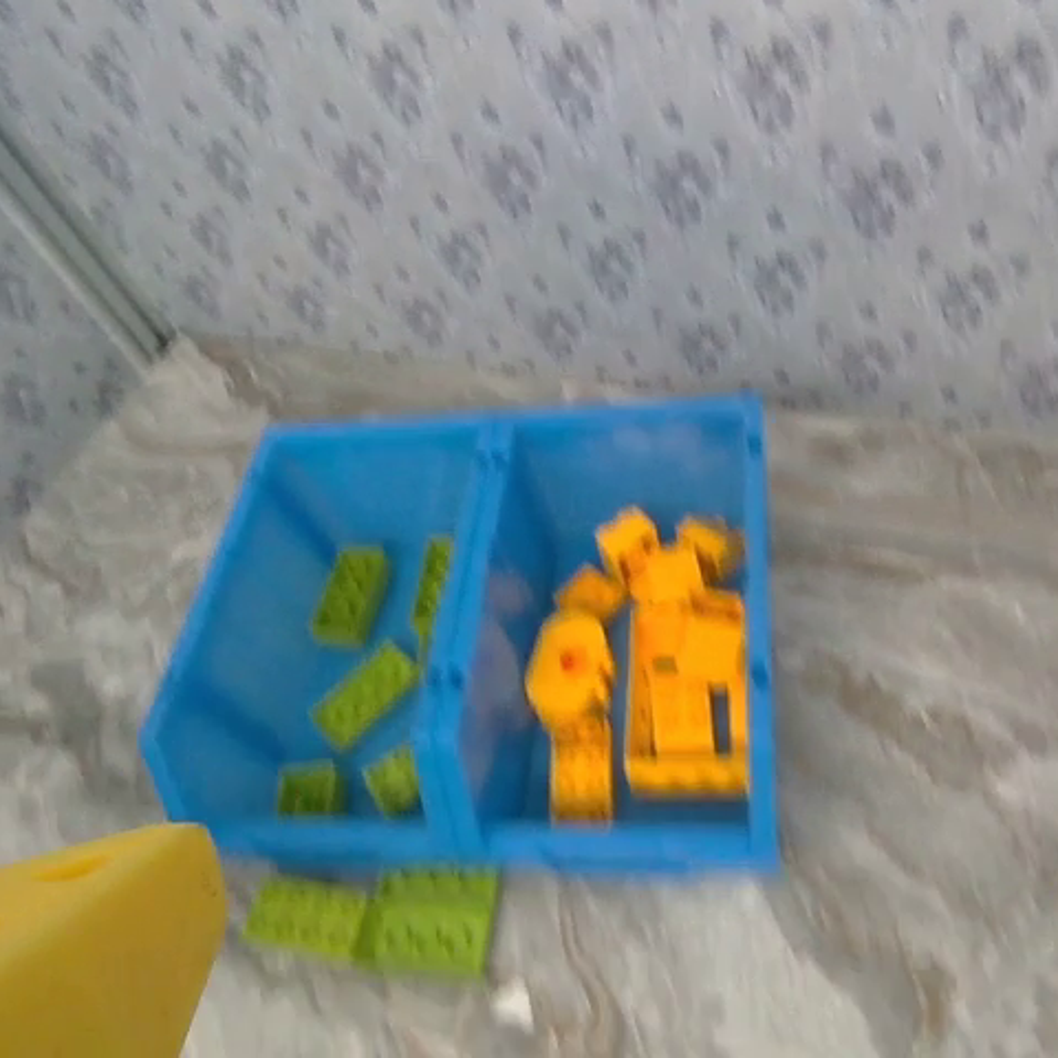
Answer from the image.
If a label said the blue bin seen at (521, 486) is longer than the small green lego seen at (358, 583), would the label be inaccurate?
no
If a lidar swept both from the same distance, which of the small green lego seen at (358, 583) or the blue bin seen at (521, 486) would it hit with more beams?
the blue bin
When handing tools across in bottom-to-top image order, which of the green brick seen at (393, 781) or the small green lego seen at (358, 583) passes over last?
the small green lego
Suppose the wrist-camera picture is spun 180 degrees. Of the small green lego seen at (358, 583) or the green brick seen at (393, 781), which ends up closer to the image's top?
the green brick
